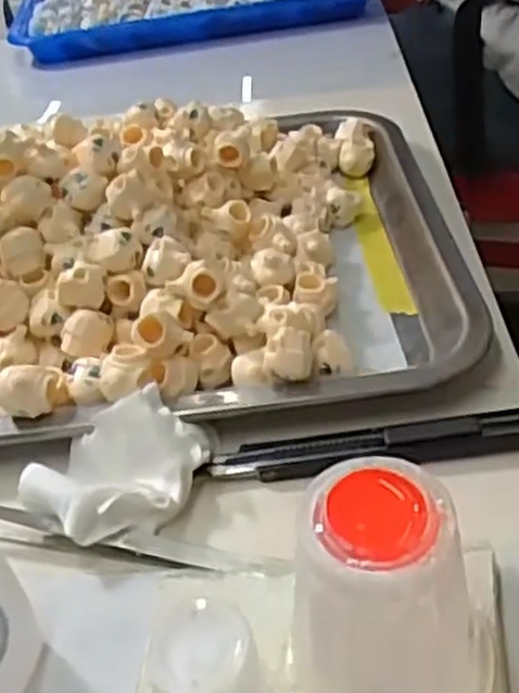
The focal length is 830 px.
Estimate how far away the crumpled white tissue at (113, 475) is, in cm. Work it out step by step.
Edges: (65, 534), (204, 432)
Actual span ≈ 6.4 cm
Span in pixels = sqrt((204 - 65)^2 + (534 - 432)^2) = 172 px
Distance = focal length * actual span / span in pixels = 830 * 6.4 / 172 = 30.9 cm
